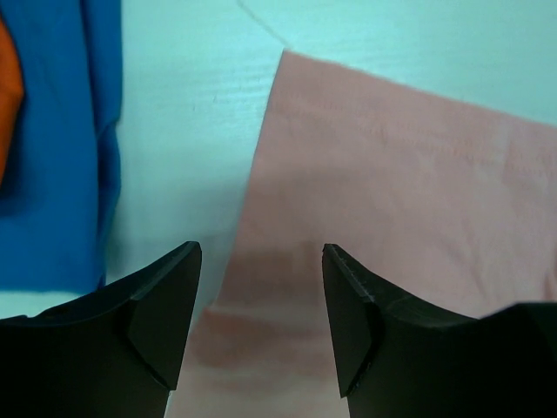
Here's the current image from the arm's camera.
How far does the spot at pixel (x=438, y=247) lie from the point of view of this shot? Reply in plain English. The estimated depth of the spot at pixel (x=438, y=247) from the camera is 177mm.
How far from the spot at pixel (x=20, y=296) is the spot at pixel (x=159, y=353)? Reply in plain English. The 3D distance between the spot at pixel (x=159, y=353) and the spot at pixel (x=20, y=296) comes to 137mm.
The spot at pixel (x=159, y=353) nearer to the lens than the spot at pixel (x=225, y=181)? Write 1 for yes and 0 for no. 1
Estimate depth: the spot at pixel (x=20, y=296). Reply in plain English. Relative to the camera, the spot at pixel (x=20, y=296) sits at a depth of 186mm.
How far is the spot at pixel (x=498, y=208) from where the picture was taken? Reply in plain English. In camera coordinates, the spot at pixel (x=498, y=208) has a depth of 174mm.
i need the depth for the spot at pixel (x=541, y=185)
Reply in plain English. The spot at pixel (x=541, y=185) lies at roughly 172mm from the camera.
What's the 3D distance the spot at pixel (x=438, y=76) to the spot at pixel (x=438, y=247)? Reply in plain English. The spot at pixel (x=438, y=76) and the spot at pixel (x=438, y=247) sit about 87mm from each other.
Using depth, how far is the spot at pixel (x=225, y=181) from the spot at pixel (x=541, y=185)? Reply in plain English. The spot at pixel (x=225, y=181) and the spot at pixel (x=541, y=185) are 161mm apart.
